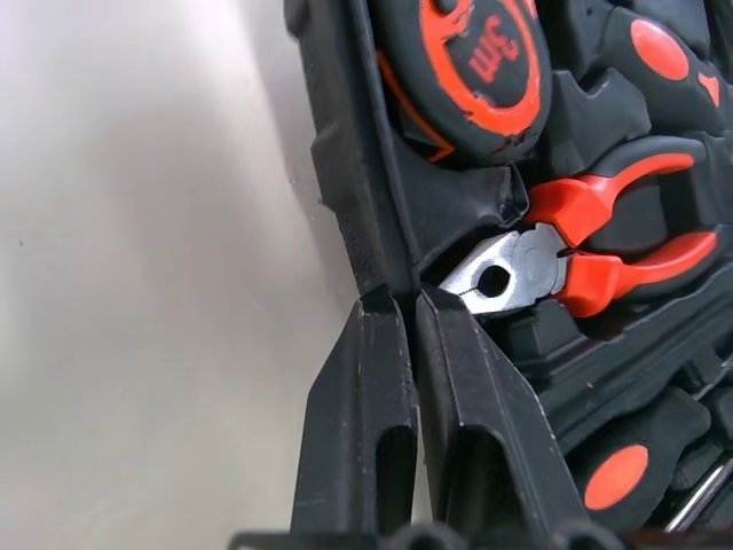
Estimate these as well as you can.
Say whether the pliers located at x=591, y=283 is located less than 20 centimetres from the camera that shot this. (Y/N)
Y.

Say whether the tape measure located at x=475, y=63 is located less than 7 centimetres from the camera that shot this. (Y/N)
N.

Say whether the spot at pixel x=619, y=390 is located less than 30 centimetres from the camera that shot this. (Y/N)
Y.

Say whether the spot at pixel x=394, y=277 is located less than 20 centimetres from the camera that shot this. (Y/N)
Y.

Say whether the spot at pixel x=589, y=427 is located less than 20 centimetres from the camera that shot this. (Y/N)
Y.

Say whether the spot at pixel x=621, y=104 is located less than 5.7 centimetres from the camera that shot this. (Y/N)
N.

